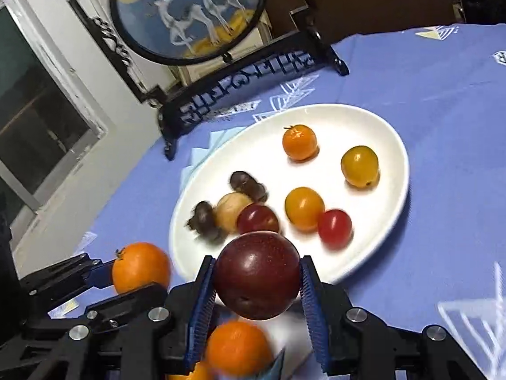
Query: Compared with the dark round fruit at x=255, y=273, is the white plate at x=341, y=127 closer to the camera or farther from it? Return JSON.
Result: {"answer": "farther"}
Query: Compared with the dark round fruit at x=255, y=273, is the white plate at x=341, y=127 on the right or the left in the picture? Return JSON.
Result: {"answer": "right"}
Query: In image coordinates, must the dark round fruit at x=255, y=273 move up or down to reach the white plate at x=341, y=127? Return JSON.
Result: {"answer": "up"}
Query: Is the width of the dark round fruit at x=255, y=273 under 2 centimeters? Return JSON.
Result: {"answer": false}
